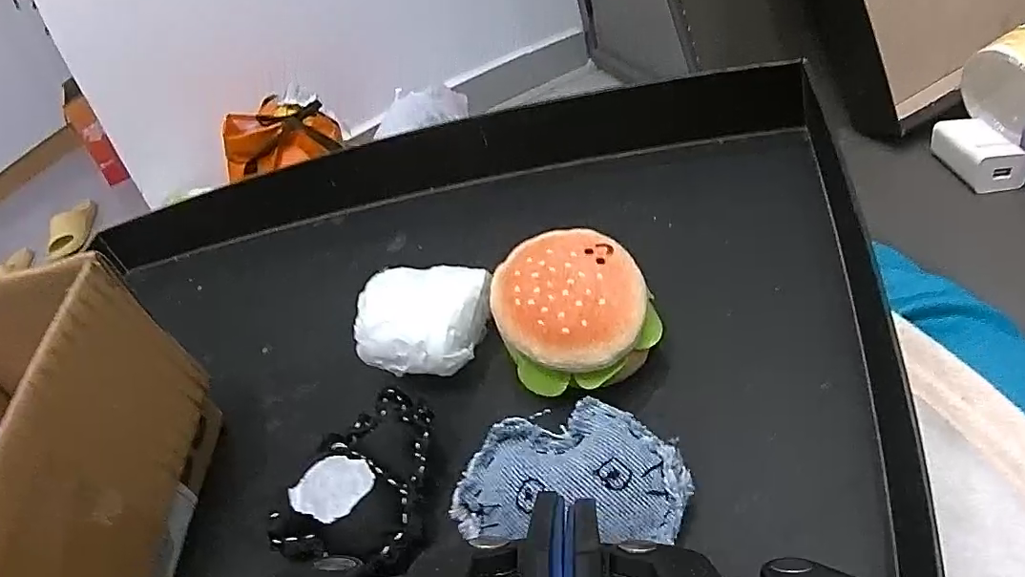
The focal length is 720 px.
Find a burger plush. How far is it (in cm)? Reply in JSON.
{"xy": [574, 310], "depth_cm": 21.9}
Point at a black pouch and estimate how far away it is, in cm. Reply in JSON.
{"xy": [354, 497], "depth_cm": 21.4}
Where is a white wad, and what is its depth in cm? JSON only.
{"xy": [418, 320], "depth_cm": 23.9}
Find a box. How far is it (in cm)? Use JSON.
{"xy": [63, 435], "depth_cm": 18.1}
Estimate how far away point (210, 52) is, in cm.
101.3
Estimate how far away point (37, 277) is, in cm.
21.6
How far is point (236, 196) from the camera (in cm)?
34.1
